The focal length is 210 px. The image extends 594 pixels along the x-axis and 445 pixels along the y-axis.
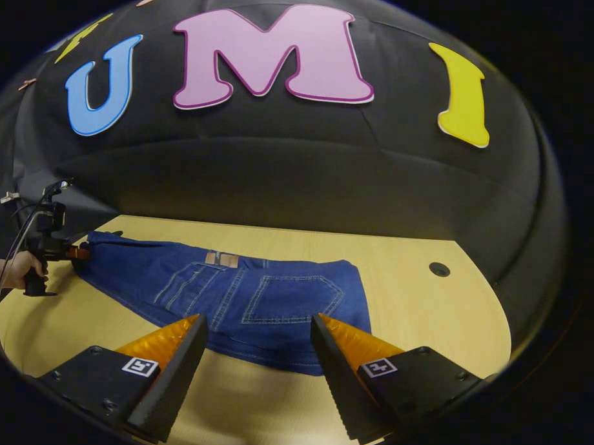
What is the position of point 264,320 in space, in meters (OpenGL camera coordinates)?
(-0.039, -0.151, -0.251)

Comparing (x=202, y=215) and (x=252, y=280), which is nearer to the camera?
(x=252, y=280)

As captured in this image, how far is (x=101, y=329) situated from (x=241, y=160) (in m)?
0.447

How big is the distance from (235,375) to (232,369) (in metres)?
0.010

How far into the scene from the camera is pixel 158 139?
1.132ft

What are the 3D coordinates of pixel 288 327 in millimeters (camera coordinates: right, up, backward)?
(-5, -156, -242)

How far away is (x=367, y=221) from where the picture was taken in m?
0.478

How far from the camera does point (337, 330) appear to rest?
4.66 inches

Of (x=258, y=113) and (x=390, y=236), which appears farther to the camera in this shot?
(x=390, y=236)

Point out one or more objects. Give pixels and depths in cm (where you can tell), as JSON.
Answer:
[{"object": "wooden desk", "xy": [421, 312]}, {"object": "waist", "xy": [252, 263], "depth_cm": 36.6}]

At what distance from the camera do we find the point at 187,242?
1.436ft

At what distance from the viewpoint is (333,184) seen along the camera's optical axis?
420mm

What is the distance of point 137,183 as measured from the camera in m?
0.432

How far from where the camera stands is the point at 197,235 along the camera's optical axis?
1.547 feet

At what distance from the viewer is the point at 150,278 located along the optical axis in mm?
286

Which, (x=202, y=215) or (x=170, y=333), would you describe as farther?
(x=202, y=215)

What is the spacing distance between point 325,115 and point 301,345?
40.8cm

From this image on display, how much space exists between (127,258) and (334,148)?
0.493 m
